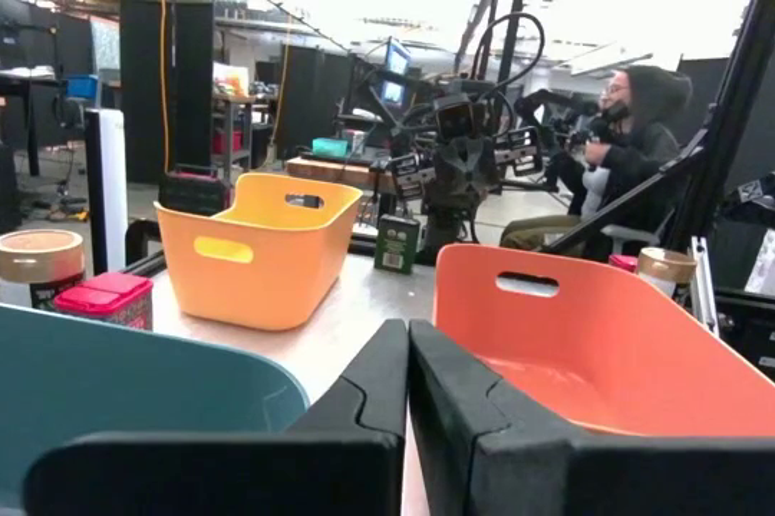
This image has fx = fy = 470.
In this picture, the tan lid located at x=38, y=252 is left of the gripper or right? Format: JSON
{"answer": "left"}
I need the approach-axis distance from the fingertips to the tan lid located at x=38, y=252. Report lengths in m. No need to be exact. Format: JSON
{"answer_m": 0.23}
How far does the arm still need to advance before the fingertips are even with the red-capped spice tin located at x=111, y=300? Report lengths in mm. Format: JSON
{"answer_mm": 220}
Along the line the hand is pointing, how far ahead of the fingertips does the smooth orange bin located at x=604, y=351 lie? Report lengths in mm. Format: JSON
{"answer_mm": 286}
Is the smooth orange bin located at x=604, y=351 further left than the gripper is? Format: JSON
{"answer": false}
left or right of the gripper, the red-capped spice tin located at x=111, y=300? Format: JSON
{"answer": "left"}
